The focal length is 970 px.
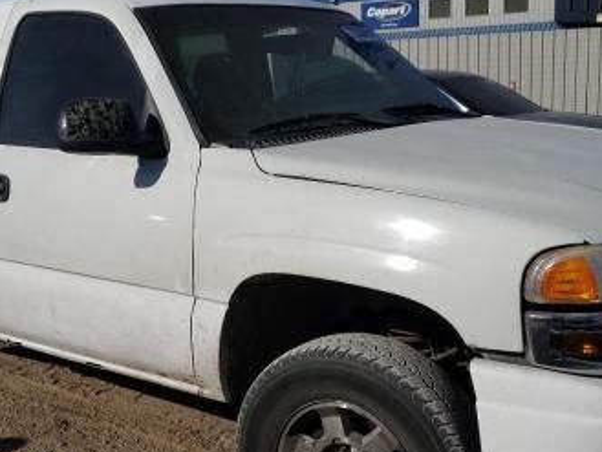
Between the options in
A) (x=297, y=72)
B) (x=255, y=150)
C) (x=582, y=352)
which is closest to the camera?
(x=582, y=352)

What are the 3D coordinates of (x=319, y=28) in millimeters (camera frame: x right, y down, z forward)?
(80, -893, 4420)

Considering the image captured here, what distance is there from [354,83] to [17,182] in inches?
58.6

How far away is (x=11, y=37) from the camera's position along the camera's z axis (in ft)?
13.8

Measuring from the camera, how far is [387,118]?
3971 mm

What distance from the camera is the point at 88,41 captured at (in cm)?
395

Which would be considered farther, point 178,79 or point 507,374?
point 178,79

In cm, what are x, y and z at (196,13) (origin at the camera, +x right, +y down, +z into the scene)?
(-43, -88, 400)

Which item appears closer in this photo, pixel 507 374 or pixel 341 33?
pixel 507 374

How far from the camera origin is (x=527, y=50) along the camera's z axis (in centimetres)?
2311

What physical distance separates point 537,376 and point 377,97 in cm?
179

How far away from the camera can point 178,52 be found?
3.75 m

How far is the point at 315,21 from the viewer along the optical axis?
447cm

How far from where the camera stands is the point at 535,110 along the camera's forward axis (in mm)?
10635

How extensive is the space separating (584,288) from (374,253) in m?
0.61

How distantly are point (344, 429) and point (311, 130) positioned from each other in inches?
45.9

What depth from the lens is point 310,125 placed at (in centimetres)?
371

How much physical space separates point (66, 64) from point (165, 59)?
575 millimetres

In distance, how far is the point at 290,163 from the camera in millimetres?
3247

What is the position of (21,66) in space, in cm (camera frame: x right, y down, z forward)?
(-122, -70, 417)

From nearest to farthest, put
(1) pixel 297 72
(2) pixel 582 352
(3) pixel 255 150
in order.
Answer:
(2) pixel 582 352
(3) pixel 255 150
(1) pixel 297 72

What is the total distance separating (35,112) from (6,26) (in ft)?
1.57

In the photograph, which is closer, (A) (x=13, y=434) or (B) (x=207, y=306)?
(B) (x=207, y=306)
